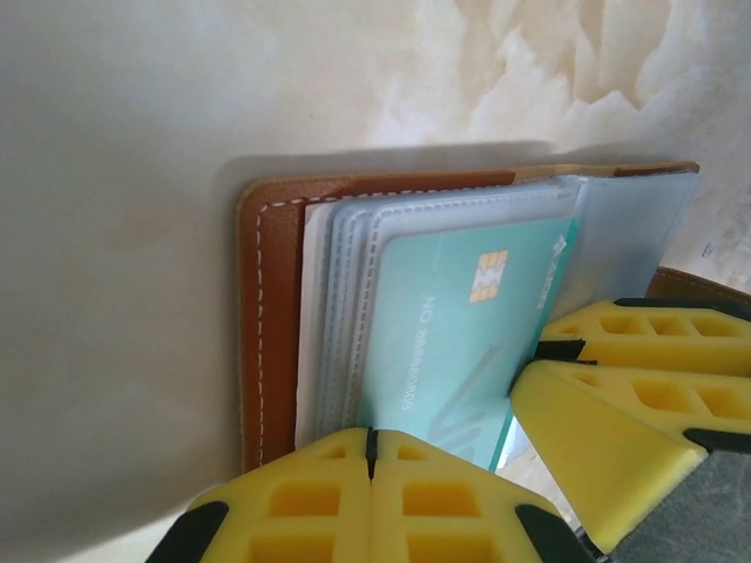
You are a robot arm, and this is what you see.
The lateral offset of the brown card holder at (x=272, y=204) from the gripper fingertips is 1.4 centimeters left.
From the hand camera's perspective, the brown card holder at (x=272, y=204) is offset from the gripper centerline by 5.3 centimeters up.
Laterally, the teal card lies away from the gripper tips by 1.9 centimeters right.
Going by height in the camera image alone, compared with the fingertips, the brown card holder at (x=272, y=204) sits higher.
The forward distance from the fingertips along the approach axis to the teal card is 1.3 centimeters.
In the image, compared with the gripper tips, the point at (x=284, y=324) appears higher.
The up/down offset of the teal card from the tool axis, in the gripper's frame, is 2.9 centimeters up.
